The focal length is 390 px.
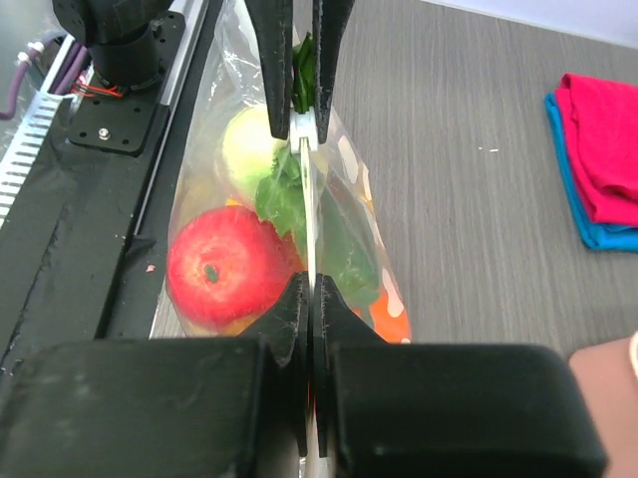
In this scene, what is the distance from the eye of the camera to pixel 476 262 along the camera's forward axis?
401mm

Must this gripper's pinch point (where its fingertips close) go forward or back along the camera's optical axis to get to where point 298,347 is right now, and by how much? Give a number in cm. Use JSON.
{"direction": "back", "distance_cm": 6.8}

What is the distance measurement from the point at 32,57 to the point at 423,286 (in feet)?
1.523

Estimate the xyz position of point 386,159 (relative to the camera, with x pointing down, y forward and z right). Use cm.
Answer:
(-8.7, 43.2, 7.3)

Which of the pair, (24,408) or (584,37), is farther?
(584,37)

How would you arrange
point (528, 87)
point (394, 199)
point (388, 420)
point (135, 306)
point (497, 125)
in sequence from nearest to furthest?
1. point (388, 420)
2. point (135, 306)
3. point (394, 199)
4. point (497, 125)
5. point (528, 87)

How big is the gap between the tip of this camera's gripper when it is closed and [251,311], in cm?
6.2

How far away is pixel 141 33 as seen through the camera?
356mm

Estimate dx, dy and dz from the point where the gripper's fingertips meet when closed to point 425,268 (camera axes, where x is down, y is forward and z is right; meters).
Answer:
(0.012, 0.239, 0.107)

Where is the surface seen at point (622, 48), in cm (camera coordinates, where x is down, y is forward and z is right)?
(-28.6, 58.2, 45.4)

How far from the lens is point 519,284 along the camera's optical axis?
399 millimetres

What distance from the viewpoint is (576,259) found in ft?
1.385

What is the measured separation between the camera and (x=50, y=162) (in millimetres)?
363

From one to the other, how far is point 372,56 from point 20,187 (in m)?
0.410

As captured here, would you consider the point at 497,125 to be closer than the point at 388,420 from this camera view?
No

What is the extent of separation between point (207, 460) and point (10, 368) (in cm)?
36.1

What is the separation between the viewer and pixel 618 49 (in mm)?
580

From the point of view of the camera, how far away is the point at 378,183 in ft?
1.372

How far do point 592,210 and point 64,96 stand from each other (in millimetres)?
566

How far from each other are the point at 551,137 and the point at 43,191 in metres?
0.566

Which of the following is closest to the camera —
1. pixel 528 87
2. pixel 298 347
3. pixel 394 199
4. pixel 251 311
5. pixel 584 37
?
pixel 298 347

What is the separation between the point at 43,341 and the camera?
1.010ft

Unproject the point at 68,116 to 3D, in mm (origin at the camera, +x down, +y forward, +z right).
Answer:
(-122, 385, -251)

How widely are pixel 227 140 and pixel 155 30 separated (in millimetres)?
353

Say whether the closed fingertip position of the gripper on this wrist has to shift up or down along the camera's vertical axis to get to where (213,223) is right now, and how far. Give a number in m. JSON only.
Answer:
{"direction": "up", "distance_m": 0.026}

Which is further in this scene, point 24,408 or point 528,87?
point 528,87

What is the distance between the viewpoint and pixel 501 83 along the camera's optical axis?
51.1 cm
